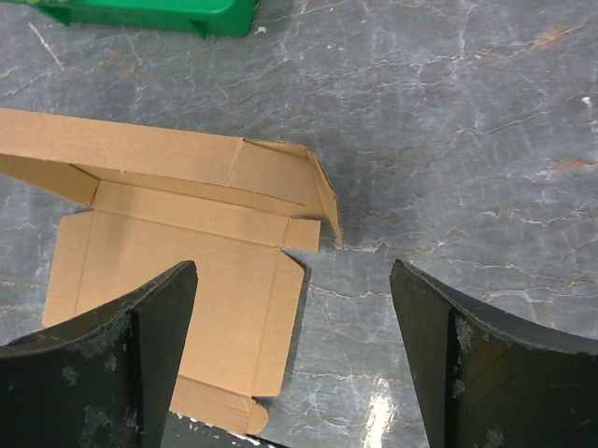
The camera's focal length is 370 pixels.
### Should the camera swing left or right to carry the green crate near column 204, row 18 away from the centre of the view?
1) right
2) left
1

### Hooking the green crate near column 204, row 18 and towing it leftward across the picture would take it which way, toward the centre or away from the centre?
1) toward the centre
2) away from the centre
2

